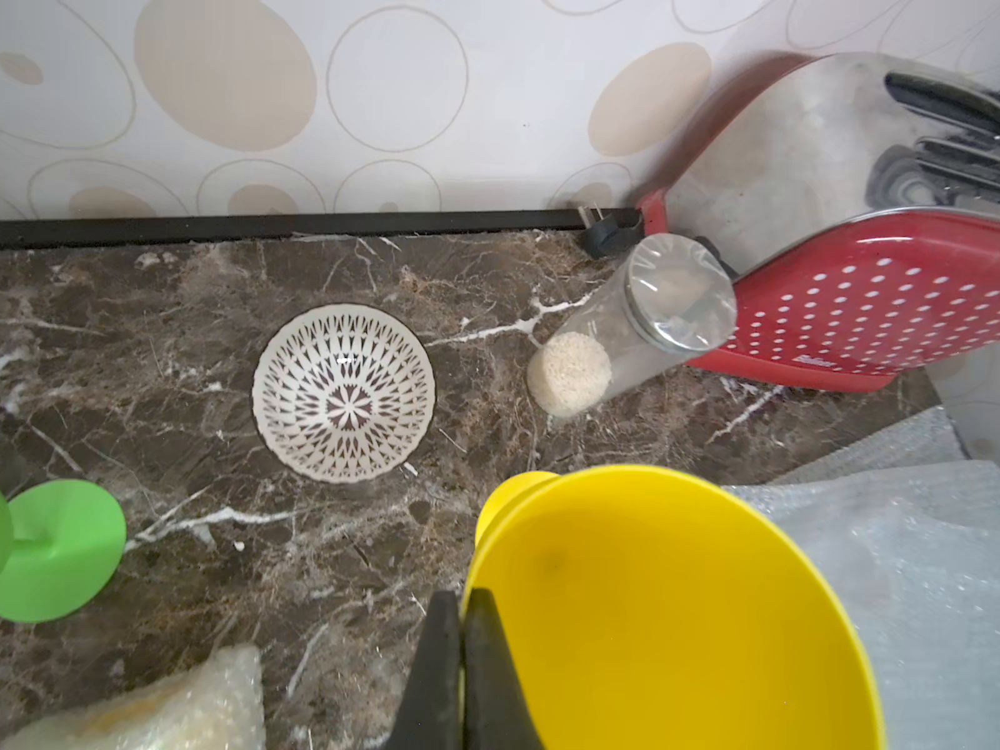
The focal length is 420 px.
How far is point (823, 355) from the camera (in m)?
0.372
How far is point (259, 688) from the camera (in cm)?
21.7
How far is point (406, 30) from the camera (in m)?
0.274
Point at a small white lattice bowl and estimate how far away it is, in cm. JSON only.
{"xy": [342, 381], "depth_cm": 31.0}
